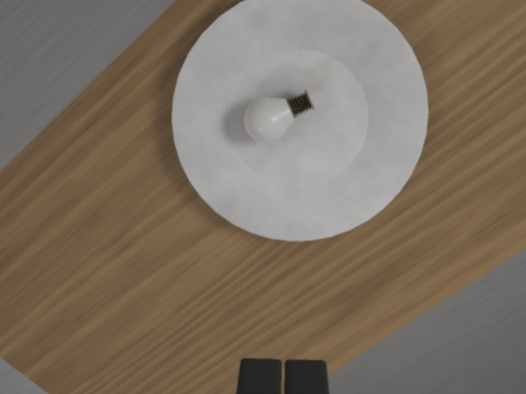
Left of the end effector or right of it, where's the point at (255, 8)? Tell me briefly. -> Left, no doubt.
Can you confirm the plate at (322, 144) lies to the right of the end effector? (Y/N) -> Y
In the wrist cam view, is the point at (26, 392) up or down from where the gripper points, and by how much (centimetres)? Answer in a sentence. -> Move 23.5 centimetres down.
